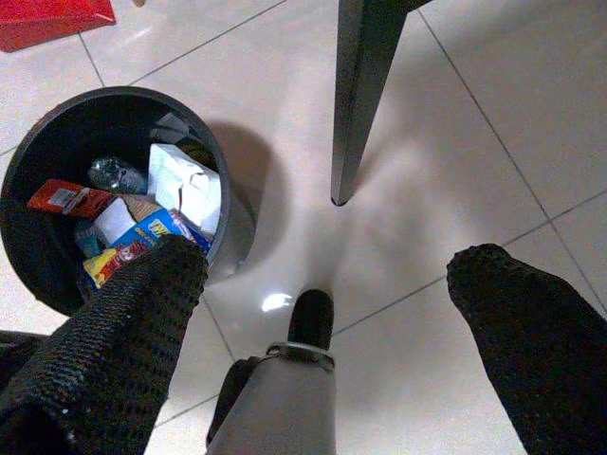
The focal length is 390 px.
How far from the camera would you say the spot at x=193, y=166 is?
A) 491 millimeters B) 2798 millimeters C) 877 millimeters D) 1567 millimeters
A
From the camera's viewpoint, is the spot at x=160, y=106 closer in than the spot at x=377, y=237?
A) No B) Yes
B
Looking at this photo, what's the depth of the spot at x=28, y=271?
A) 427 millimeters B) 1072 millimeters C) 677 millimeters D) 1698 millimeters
A
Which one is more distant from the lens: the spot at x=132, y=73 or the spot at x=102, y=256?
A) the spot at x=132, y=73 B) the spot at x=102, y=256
A
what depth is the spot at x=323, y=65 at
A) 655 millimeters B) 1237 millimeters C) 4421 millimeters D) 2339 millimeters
A
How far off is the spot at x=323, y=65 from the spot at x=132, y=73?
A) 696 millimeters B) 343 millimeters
B
